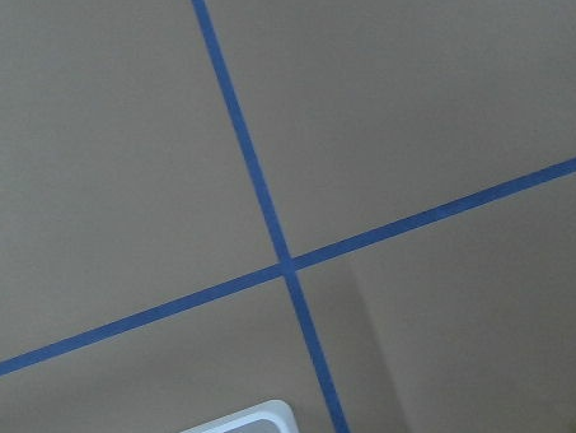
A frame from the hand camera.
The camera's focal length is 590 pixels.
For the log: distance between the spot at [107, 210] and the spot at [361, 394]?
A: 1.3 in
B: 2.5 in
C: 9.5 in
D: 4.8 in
C
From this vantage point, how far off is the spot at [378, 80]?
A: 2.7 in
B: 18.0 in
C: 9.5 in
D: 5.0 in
B
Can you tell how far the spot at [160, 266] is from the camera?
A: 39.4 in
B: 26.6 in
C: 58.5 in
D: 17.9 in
D
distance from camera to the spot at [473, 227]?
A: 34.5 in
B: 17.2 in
B
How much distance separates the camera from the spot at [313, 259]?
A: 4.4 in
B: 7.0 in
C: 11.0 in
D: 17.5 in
D
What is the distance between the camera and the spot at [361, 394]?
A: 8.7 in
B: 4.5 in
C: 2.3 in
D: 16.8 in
D
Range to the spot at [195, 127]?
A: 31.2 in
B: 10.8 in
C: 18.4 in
C
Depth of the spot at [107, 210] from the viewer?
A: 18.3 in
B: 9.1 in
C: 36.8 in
A
